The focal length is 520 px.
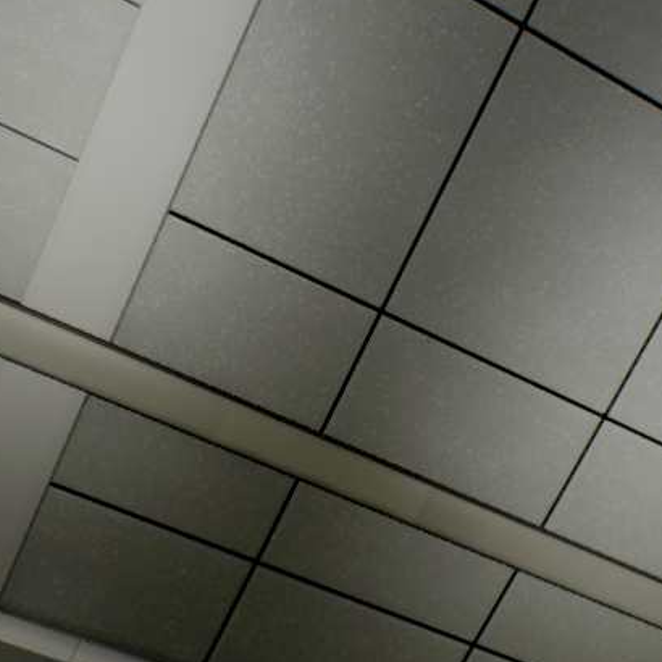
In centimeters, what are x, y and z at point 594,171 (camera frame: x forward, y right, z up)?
(177, 87, 53)

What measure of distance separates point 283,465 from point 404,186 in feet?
3.32

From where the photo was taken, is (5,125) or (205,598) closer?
(5,125)

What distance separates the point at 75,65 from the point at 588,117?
1628 millimetres

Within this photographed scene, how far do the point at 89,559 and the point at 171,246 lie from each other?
1.13 m

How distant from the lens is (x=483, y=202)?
1.74m

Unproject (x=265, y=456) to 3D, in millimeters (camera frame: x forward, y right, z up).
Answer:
(1735, -224, -419)

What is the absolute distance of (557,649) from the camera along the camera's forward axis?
6.92ft

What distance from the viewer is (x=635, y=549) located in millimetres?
2073

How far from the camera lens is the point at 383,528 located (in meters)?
1.91

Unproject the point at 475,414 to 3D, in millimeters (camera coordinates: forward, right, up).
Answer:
(1876, 506, -293)

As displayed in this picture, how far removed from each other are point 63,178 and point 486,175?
135cm

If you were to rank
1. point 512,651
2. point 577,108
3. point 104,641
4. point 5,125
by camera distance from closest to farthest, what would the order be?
point 5,125
point 577,108
point 104,641
point 512,651

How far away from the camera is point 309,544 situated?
1881 mm

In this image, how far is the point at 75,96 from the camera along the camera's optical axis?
149 centimetres

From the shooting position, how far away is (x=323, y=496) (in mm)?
1855

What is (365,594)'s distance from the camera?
1.95 m

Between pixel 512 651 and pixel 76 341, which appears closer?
pixel 76 341

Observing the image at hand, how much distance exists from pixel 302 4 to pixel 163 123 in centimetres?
56

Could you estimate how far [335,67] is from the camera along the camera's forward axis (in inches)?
62.7

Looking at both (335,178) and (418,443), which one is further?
(418,443)

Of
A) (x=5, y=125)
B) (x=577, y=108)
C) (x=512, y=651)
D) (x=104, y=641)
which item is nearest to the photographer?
(x=5, y=125)

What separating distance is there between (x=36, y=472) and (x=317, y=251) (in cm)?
118
